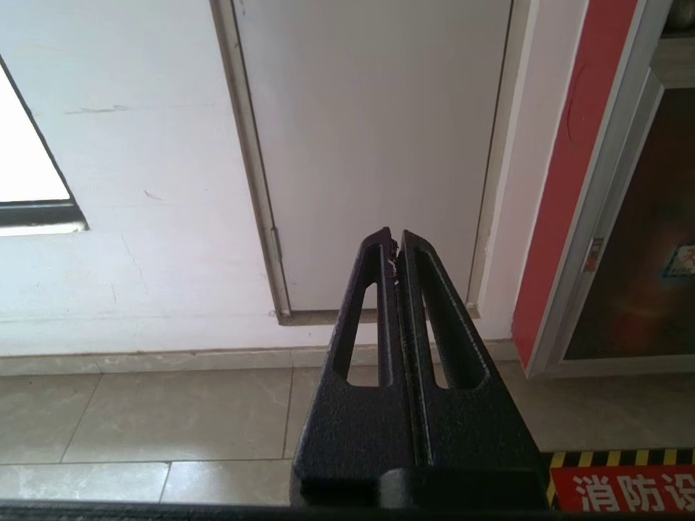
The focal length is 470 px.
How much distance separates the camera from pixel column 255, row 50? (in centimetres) 90.5 cm
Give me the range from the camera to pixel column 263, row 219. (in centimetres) 115.9 cm
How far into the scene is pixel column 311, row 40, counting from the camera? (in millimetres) 893 mm
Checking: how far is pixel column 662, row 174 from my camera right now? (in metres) 0.817 m
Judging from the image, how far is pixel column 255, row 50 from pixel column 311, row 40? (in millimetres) 109 mm
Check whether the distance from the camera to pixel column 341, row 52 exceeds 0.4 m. Yes
